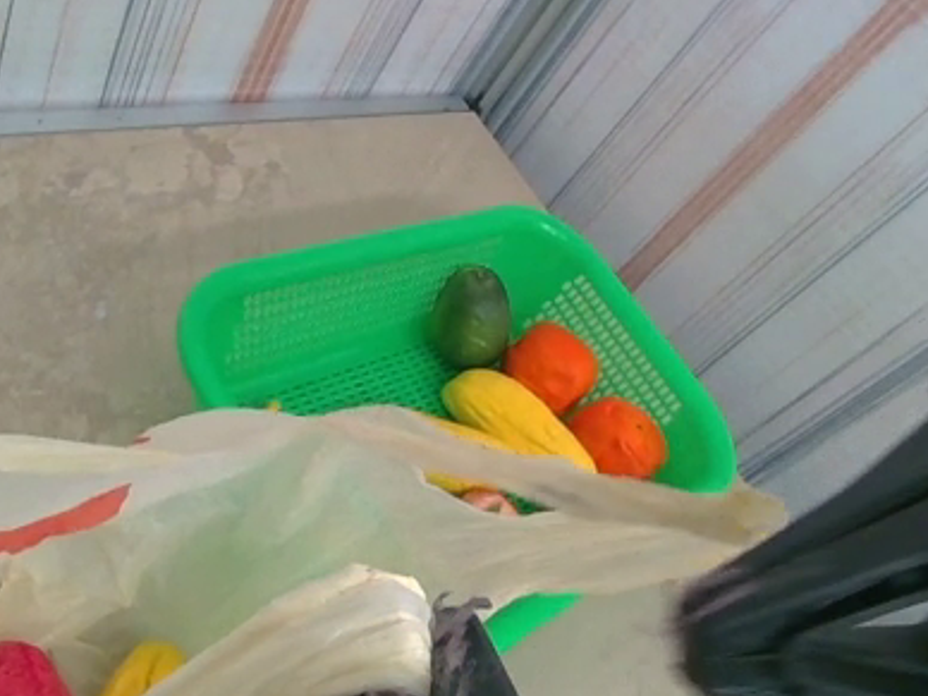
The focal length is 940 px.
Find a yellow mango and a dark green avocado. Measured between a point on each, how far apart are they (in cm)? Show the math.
Yellow mango: at (505, 412), depth ≈ 65.4 cm
Dark green avocado: at (469, 316), depth ≈ 68.1 cm
Difference across the image ≈ 7.1 cm
Depth difference = 68.1 - 65.4 = 2.7 cm
Straight-line distance = sqrt(difference across the image^2 + depth difference^2) = sqrt(7.1^2 + 2.7^2) = 7.6 cm
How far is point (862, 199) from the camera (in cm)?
77.1
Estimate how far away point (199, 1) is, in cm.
71.1
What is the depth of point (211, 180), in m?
0.726
